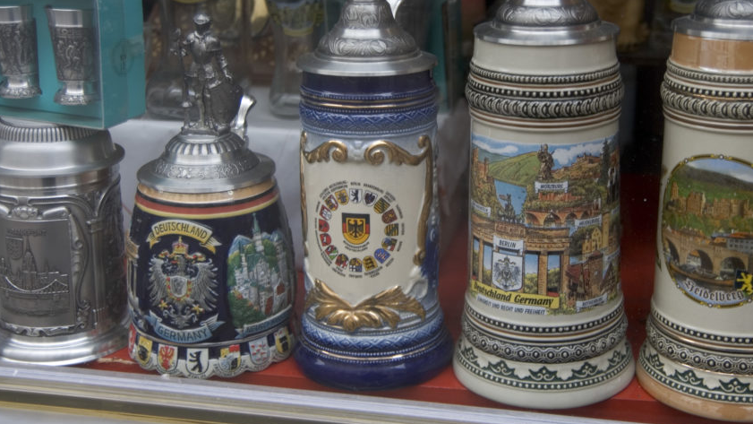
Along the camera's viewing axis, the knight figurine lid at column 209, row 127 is 79.8 cm out.
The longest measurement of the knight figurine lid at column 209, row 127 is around 9.3 cm.
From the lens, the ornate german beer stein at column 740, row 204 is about 74.6 cm away.
